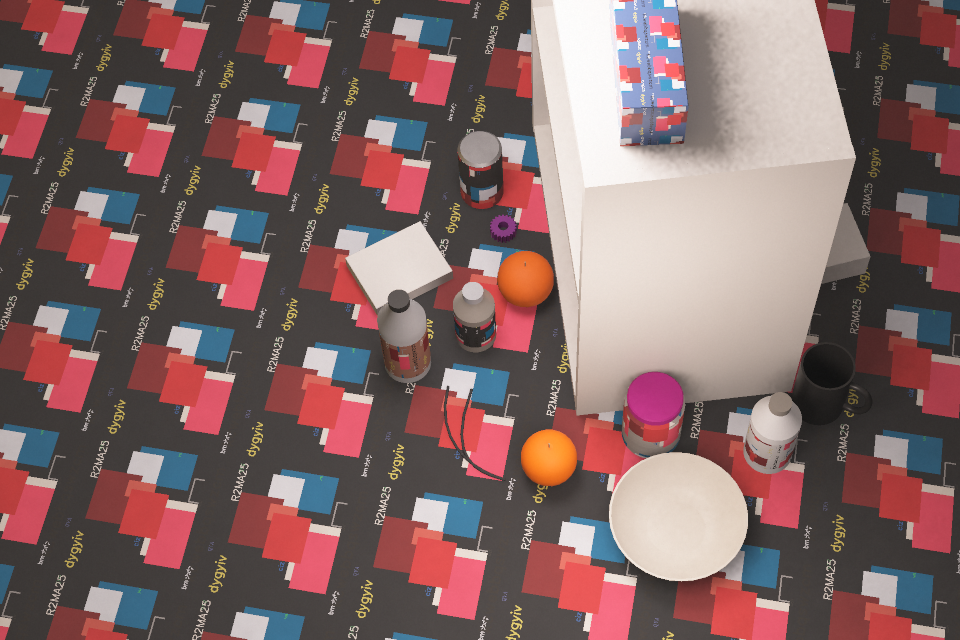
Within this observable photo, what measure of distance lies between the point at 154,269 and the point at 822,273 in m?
1.02

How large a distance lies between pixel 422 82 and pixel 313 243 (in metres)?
0.34

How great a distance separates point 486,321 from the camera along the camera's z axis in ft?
8.12

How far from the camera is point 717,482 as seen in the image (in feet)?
7.87

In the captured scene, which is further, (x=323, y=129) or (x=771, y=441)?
(x=323, y=129)

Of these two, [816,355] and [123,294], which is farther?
[123,294]

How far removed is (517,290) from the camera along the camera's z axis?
252.2 cm

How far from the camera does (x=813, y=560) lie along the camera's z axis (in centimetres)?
237.3

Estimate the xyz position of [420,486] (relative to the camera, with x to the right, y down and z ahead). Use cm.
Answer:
(-8.4, 23.5, 244.5)

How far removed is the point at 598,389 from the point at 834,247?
1.411 feet

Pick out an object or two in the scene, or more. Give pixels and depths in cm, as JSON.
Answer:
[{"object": "box", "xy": [648, 72], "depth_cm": 195.4}]

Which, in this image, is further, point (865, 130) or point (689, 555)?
point (865, 130)

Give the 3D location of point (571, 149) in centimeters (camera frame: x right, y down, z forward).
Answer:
(12.4, -23.0, 234.5)

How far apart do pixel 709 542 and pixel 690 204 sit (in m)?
0.57

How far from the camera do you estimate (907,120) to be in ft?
8.92

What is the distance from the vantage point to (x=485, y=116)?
2749 millimetres

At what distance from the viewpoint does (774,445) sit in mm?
2354

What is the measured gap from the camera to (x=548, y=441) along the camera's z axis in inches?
94.21
